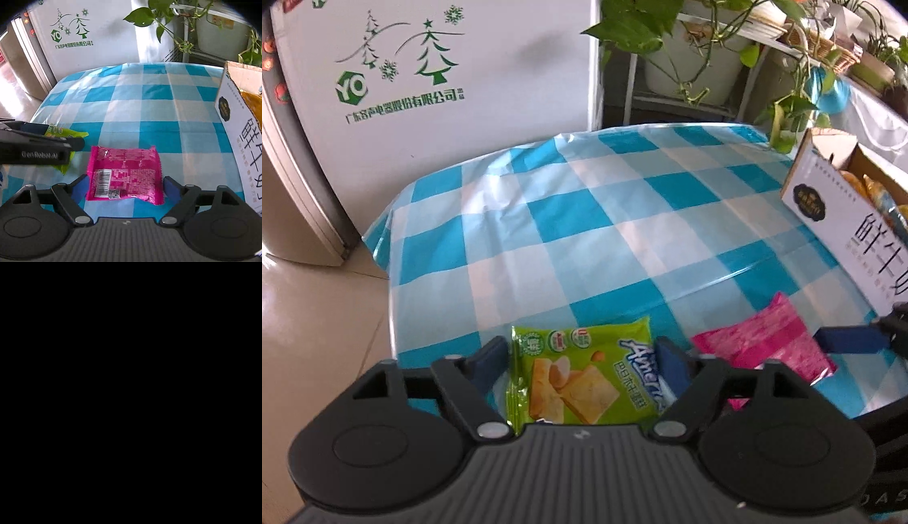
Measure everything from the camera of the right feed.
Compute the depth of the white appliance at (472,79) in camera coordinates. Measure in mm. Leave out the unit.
286

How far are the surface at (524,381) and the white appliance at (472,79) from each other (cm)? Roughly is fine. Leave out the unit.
33

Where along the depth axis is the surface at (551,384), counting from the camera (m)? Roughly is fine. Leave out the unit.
0.13

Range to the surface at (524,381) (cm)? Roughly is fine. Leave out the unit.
13

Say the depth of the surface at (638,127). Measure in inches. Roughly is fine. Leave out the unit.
14

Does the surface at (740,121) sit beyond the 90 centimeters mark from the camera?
Nope

